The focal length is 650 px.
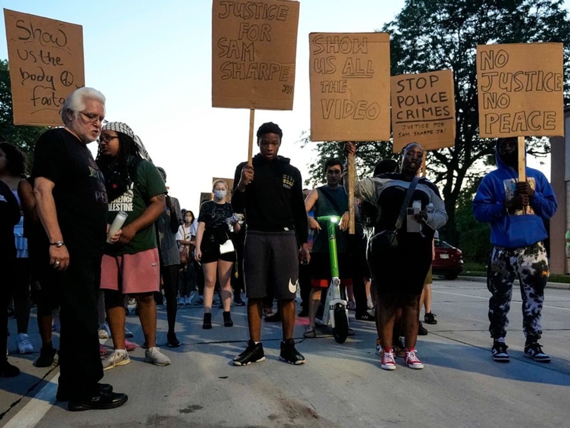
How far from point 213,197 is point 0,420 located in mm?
6764

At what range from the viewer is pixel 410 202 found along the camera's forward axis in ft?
17.9

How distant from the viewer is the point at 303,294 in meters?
8.59

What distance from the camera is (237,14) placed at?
6501 mm

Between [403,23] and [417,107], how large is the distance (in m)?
26.3

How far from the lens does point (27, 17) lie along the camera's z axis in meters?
7.08

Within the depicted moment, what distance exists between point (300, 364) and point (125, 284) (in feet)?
5.33

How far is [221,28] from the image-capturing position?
6.51m

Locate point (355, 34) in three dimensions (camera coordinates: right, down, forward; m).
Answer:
(0.80, -2.03, 7.31)

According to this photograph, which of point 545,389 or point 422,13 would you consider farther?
point 422,13

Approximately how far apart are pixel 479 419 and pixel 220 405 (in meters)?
1.62

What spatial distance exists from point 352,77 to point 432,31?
27.1 metres

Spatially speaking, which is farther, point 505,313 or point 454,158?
point 454,158

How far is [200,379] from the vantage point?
5.01 metres

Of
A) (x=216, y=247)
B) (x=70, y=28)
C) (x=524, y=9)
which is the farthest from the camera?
(x=524, y=9)

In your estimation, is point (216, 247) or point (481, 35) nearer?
point (216, 247)

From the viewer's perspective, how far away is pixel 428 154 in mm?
31592

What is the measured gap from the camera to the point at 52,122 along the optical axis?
6901 millimetres

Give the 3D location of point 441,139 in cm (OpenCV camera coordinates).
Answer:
(204, -97, 842)

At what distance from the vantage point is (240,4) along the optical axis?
652cm

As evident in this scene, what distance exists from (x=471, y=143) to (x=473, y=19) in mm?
6120

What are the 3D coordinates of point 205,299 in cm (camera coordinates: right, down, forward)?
(-104, 112, 850)

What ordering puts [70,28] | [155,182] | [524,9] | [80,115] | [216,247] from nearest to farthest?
[80,115] → [155,182] → [70,28] → [216,247] → [524,9]
